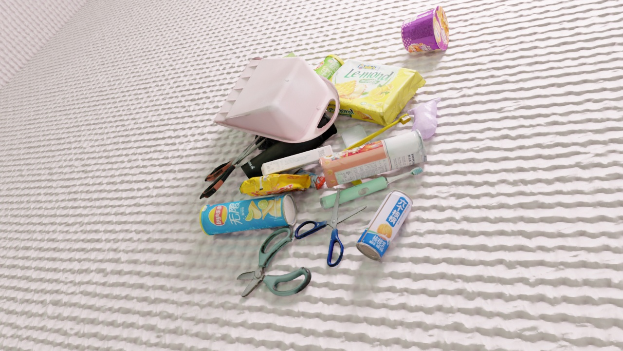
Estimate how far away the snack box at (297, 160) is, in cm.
100.7
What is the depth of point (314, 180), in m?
1.01
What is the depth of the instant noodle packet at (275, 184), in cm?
97.4
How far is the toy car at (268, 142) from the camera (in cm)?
115.2
